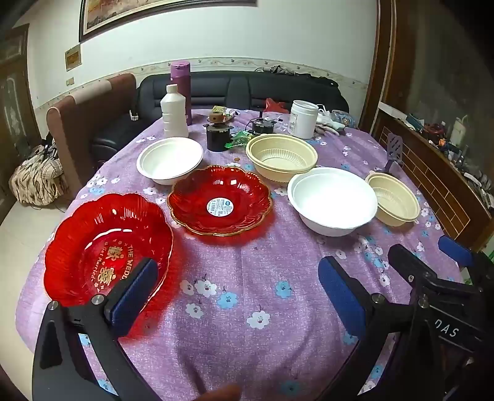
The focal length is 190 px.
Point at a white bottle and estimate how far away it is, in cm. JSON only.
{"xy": [173, 102], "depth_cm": 40.6}
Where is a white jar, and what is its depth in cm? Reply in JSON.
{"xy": [304, 112], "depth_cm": 48.8}
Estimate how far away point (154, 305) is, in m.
0.178
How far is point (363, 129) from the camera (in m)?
1.410
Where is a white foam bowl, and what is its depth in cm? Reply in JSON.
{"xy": [333, 201], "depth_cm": 32.3}
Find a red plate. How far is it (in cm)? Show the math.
Pixel: (220, 201)
Edge pixels: (171, 215), (267, 187)
Size in the image = √((267 - 171)² + (215 - 187)²) = 100 px
Physical size ≈ 16.2 cm
Distance = focal length · physical size / size in the image = 190 · 16.2 / 100 = 30.8 cm
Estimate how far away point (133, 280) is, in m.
0.080
